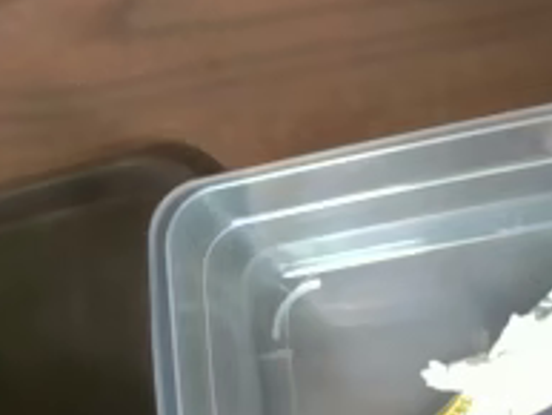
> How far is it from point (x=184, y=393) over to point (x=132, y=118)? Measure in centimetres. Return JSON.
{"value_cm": 19.1}
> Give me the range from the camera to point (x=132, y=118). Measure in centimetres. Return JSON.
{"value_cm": 45.8}
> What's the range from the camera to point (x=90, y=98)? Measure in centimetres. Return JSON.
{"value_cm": 46.8}
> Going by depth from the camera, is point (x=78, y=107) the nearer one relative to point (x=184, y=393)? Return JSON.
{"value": false}
